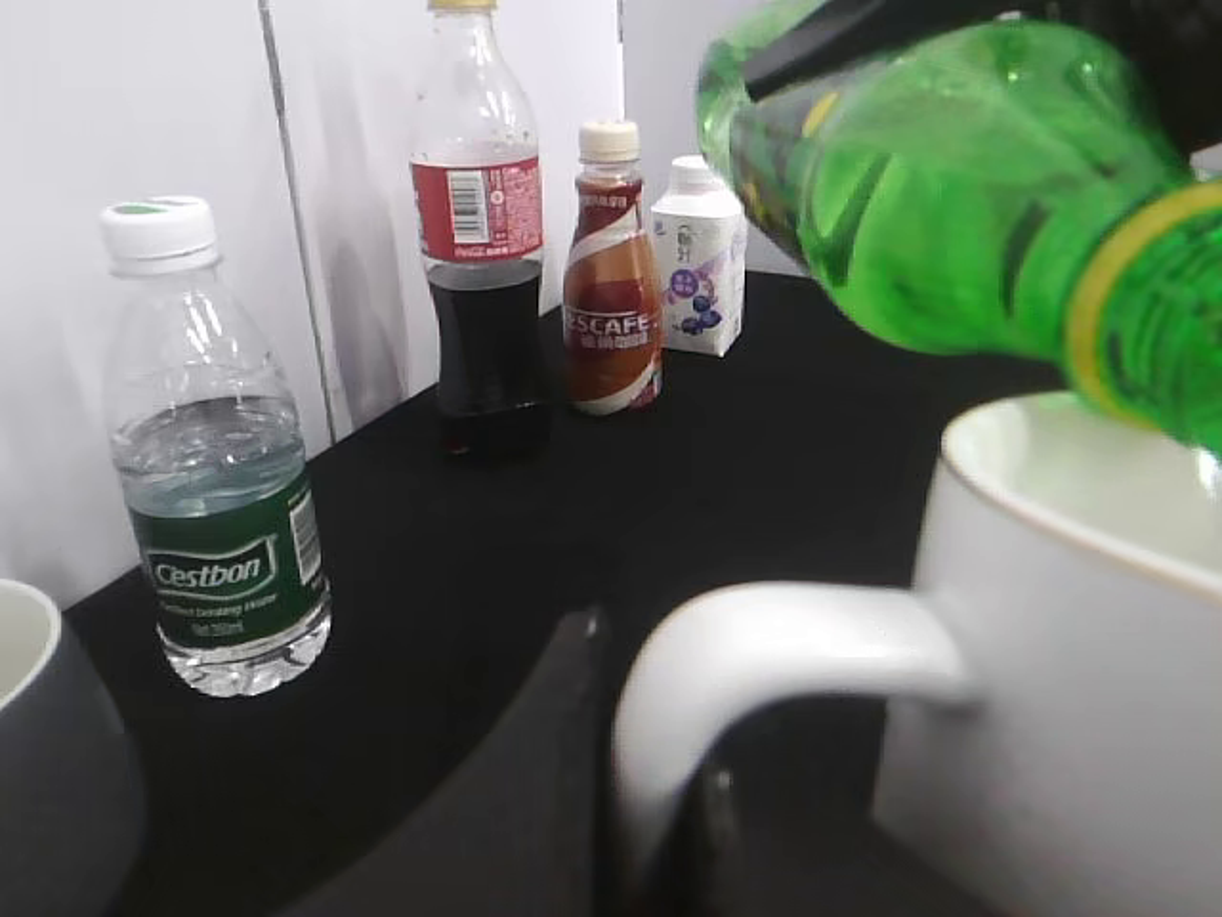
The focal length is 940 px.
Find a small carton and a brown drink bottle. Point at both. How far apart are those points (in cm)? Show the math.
Small carton: pixel (697, 258), depth ≈ 62.2 cm
Brown drink bottle: pixel (611, 277), depth ≈ 52.5 cm
Gap in the image plane ≈ 6.3 cm
Depth gap = 62.2 - 52.5 = 9.7 cm
Straight-line distance = √(gap in the image plane² + depth gap²) = √(6.3² + 9.7²) = 11.6 cm
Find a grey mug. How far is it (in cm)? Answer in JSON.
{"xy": [48, 767], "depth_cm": 23.3}
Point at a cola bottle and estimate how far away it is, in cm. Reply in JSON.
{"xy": [480, 230], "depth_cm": 44.9}
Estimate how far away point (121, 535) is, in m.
0.41
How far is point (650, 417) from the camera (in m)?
0.55
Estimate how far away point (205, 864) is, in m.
0.28
